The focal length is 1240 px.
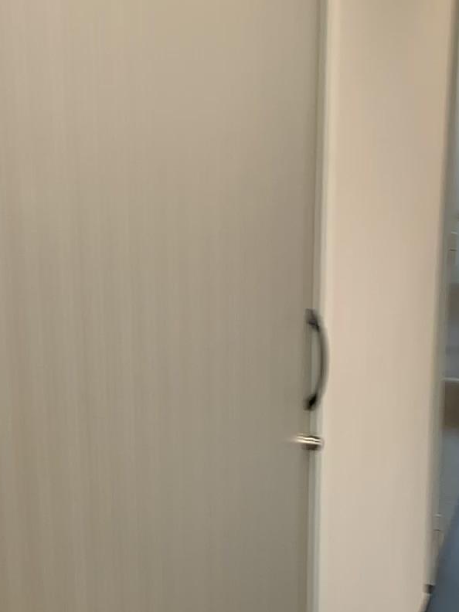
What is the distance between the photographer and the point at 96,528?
1204mm

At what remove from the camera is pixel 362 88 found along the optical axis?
7.17ft

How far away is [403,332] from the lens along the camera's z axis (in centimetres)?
279

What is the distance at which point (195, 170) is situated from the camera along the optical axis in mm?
1372

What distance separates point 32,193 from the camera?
1043 millimetres

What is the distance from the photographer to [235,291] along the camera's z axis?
1518 millimetres

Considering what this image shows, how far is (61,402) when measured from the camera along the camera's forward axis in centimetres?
112

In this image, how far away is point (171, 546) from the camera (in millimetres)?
1394

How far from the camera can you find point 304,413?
73.9 inches

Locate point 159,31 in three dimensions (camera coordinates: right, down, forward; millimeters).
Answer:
(-71, -275, 1262)
